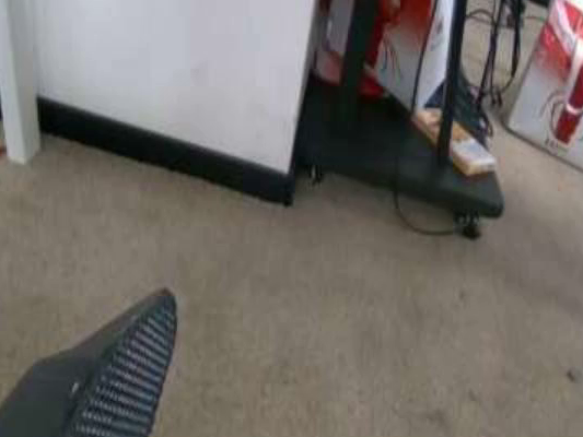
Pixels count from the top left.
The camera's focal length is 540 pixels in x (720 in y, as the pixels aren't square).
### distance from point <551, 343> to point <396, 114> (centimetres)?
48.1 centimetres.

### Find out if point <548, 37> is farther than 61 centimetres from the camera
Yes.

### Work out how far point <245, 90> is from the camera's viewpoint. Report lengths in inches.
35.0 inches.

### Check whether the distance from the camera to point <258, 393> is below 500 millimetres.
No.

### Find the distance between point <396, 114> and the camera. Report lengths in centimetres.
113.8 centimetres.

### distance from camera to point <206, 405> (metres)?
0.649 metres.

